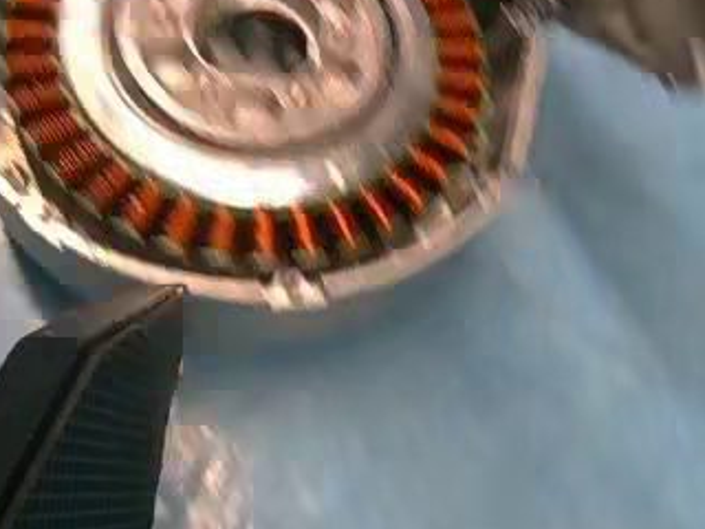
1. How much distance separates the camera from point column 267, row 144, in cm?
13.5
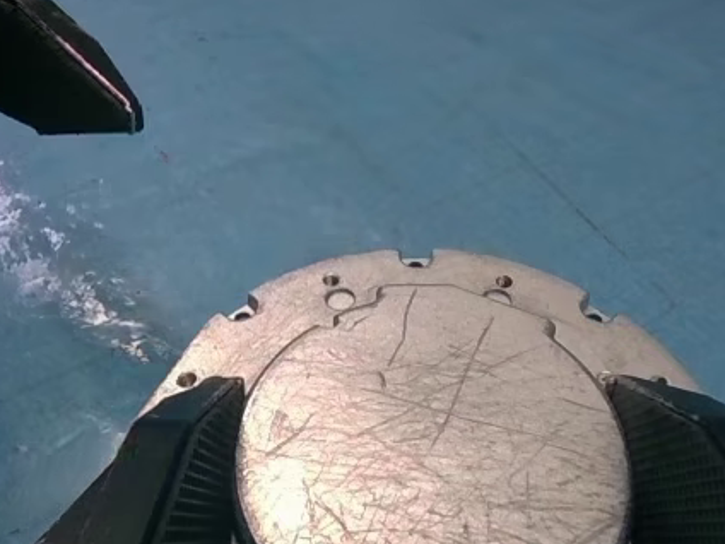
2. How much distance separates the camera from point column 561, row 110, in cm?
25.1
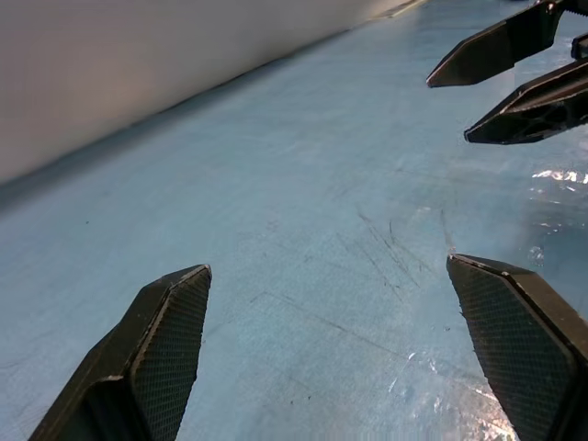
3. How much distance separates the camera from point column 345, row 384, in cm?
15.0
